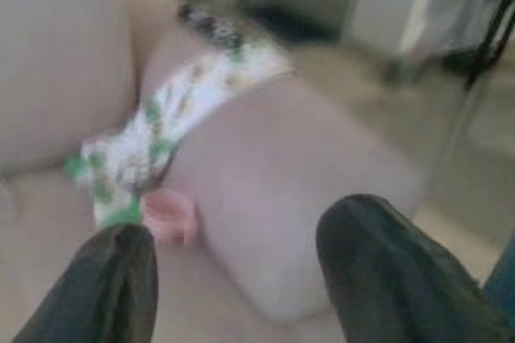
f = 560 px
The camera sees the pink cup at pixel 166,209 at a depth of 80 centimeters.
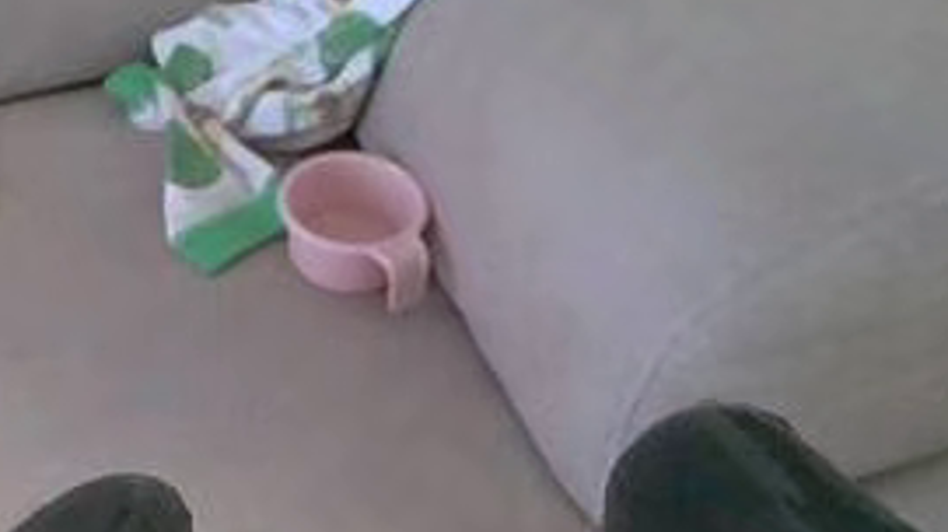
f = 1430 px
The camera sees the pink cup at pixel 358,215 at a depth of 75 centimeters.
